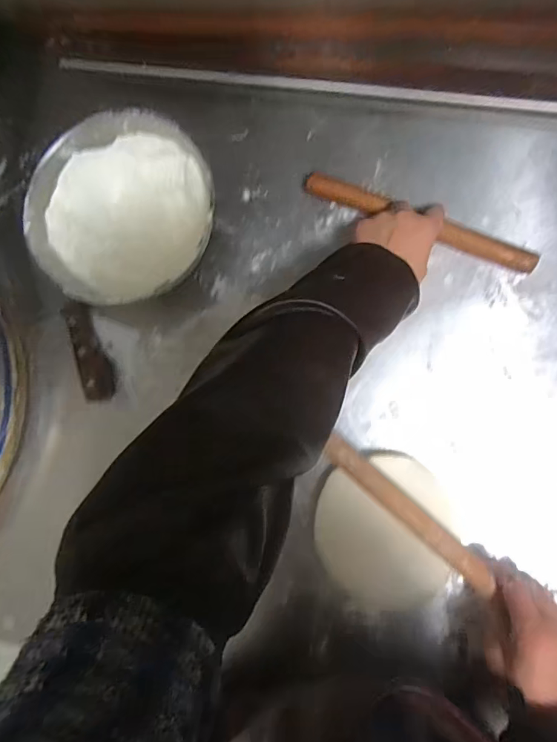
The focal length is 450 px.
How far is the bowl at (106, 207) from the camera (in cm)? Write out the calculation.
Endpoints: (119, 109), (119, 305)
True span ≈ 22.8 cm
Span in pixels = 305 − 109 = 196 px
Depth = focal length × true span ÷ span in pixels = 450 × 22.8 ÷ 196 = 52.3 cm
